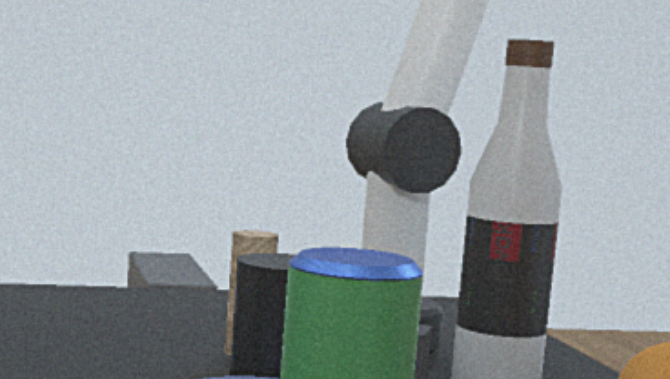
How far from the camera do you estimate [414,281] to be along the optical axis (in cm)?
48.2

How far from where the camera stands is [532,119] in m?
0.825

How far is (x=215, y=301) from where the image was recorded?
3.516 ft

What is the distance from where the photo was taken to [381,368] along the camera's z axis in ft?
1.561

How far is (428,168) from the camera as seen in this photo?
0.910 metres

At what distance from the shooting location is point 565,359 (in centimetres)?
95.4

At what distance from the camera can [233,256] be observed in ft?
2.870
